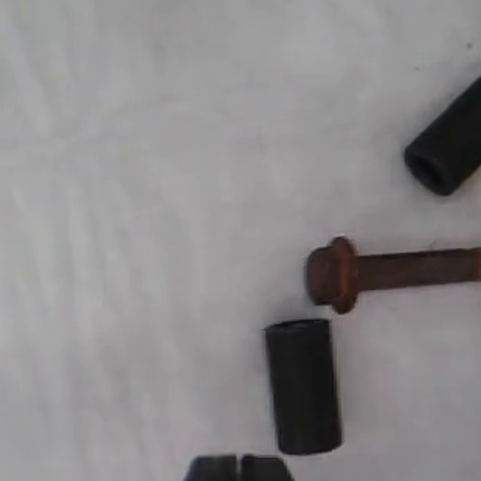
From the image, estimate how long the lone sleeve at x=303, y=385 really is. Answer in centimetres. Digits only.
3.4
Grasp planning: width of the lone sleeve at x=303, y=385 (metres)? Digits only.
0.017
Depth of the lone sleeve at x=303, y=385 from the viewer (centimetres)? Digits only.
18.3
